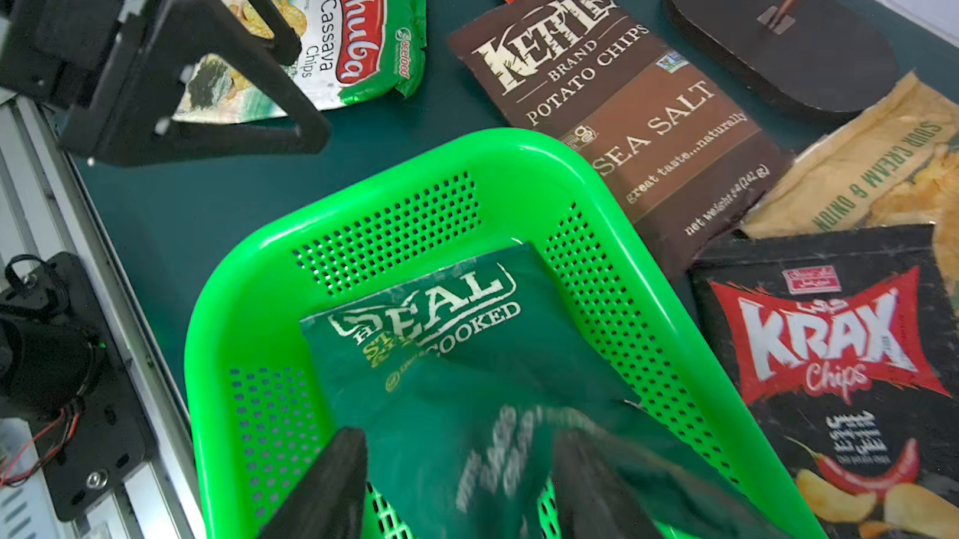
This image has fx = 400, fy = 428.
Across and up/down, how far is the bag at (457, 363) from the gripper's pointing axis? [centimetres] right 0.2 centimeters, down 8.0 centimeters
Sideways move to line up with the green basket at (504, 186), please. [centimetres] right 3.6 centimeters
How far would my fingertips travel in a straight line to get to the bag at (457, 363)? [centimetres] 13.5 centimeters
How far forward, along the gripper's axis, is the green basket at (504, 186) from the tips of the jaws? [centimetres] 21.3 centimeters
